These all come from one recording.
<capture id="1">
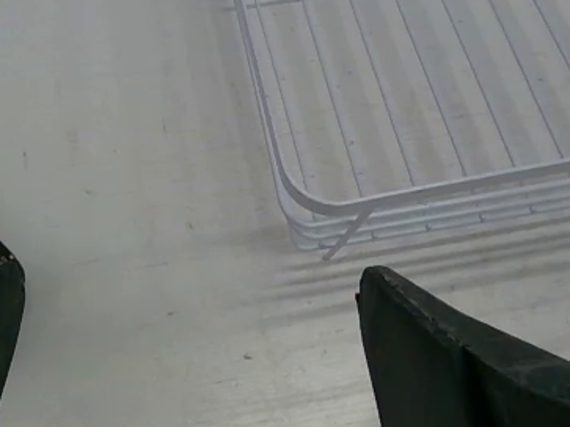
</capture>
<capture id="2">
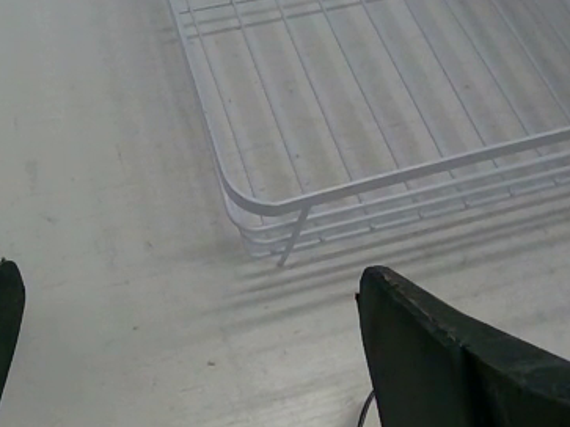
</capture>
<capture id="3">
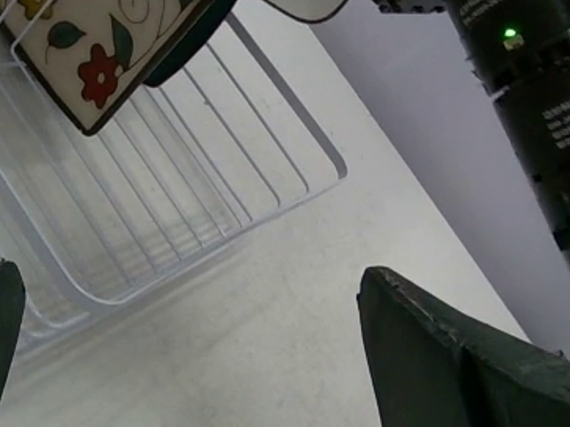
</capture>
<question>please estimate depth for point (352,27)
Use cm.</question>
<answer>99.2 cm.</answer>
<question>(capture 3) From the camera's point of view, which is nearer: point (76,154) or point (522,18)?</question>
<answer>Point (522,18).</answer>
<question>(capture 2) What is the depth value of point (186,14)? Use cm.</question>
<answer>45.7 cm.</answer>
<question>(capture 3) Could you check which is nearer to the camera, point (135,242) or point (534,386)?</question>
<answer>Point (534,386).</answer>
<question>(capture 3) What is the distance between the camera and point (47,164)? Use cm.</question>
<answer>43.1 cm.</answer>
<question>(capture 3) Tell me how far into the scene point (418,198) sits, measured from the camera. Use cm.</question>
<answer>91.5 cm.</answer>
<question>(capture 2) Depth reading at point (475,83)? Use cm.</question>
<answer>44.7 cm.</answer>
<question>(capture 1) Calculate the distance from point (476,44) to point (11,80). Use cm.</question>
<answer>30.8 cm.</answer>
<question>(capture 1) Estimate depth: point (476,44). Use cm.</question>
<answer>42.6 cm.</answer>
